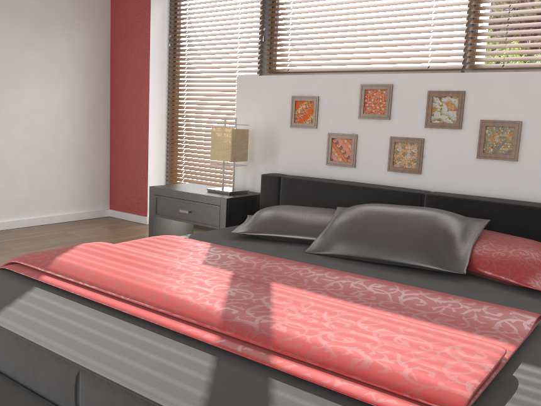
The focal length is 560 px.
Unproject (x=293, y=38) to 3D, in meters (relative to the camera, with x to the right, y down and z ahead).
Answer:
(0.16, -1.14, 3.90)

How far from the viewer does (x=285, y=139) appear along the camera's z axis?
367cm

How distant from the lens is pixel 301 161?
3.61 m

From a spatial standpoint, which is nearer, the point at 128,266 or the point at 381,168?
the point at 128,266

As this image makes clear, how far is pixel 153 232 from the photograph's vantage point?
384 cm

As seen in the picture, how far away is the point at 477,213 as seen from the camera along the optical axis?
110 inches

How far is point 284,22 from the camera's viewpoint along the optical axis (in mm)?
3993

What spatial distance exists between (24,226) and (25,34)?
1.44m

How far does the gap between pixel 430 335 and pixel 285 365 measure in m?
0.42

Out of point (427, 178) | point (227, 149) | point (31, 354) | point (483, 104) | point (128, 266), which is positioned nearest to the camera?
point (31, 354)

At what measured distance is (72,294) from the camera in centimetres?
182

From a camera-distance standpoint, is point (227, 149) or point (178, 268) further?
point (227, 149)

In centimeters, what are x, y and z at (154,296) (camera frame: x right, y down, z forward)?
(-35, 29, 169)

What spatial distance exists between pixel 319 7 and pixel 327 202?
1416 millimetres

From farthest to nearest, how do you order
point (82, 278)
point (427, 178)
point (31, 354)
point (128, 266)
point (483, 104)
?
point (427, 178) → point (483, 104) → point (128, 266) → point (82, 278) → point (31, 354)

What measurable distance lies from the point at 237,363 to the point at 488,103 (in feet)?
7.07

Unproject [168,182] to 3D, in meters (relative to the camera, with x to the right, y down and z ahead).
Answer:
(-0.87, -0.17, 4.74)

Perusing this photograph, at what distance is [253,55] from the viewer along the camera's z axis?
4123 millimetres

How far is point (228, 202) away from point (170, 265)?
1.42m

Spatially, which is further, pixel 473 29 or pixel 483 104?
pixel 473 29

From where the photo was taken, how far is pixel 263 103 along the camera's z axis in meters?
3.74

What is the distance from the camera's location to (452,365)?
4.29 ft

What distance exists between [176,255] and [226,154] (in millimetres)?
1387
